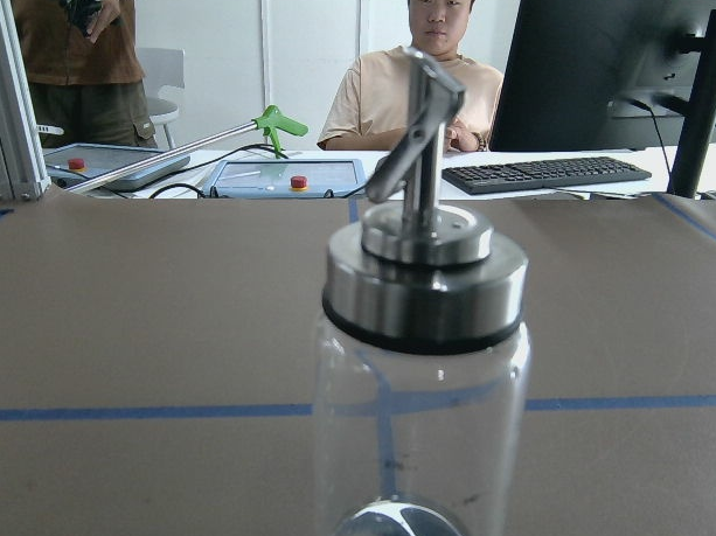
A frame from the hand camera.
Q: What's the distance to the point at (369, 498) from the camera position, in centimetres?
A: Maybe 14.2 centimetres.
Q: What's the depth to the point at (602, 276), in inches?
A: I'd estimate 20.0 inches.
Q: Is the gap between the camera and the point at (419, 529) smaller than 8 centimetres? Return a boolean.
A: false
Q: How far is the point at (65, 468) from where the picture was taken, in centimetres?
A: I'd say 28.0 centimetres.
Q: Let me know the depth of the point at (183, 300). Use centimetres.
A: Roughly 44.6 centimetres.
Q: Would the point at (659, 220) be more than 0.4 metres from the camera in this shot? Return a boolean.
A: true
